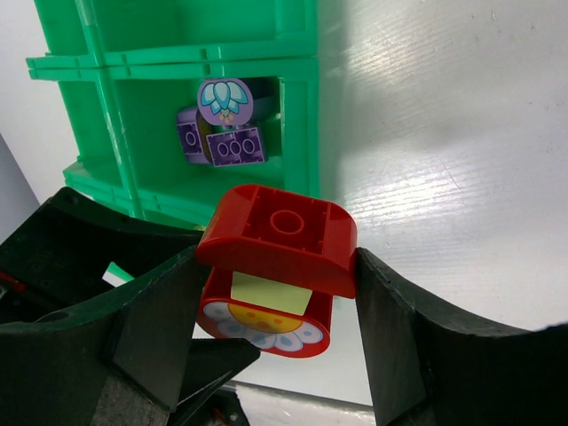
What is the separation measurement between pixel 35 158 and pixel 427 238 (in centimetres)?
67.4

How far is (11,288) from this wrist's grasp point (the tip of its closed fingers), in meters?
0.13

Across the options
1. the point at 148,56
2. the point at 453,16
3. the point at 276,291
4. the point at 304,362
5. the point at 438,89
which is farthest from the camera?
the point at 304,362

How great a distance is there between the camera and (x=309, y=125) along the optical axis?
0.859ft

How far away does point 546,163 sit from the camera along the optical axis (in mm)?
221

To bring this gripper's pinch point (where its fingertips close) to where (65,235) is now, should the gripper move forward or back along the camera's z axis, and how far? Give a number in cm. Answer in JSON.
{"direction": "forward", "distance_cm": 4.8}

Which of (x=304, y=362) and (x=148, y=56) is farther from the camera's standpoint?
(x=304, y=362)

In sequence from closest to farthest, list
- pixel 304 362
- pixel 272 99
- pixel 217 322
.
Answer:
pixel 217 322 → pixel 272 99 → pixel 304 362

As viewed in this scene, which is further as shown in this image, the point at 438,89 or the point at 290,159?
the point at 290,159

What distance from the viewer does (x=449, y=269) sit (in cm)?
28.5

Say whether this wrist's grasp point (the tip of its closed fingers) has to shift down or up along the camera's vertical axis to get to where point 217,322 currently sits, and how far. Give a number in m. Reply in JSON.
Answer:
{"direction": "down", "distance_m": 0.034}

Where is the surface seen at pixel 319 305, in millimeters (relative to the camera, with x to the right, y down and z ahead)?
(13, 42, 154)

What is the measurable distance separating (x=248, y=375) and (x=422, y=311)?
501 mm

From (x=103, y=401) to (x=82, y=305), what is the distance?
24 mm

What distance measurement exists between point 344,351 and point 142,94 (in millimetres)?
337

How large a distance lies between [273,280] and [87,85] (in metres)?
0.41

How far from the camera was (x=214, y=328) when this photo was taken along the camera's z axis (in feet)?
0.55

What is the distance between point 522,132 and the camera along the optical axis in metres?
0.22

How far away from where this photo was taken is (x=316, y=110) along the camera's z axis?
0.854ft

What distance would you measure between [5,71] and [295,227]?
2.161 feet

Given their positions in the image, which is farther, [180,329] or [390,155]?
[390,155]

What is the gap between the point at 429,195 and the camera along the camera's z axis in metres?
0.27

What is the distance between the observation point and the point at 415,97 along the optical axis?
247 mm

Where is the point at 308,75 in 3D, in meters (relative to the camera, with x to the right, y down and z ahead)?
(0.012, -0.096, 0.246)

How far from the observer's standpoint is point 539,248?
9.54 inches

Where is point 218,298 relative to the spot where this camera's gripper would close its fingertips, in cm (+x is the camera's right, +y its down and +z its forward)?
(-2.6, 1.9, 0.0)

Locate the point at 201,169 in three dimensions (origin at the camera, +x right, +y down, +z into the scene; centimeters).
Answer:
(-9.8, -4.6, 38.0)
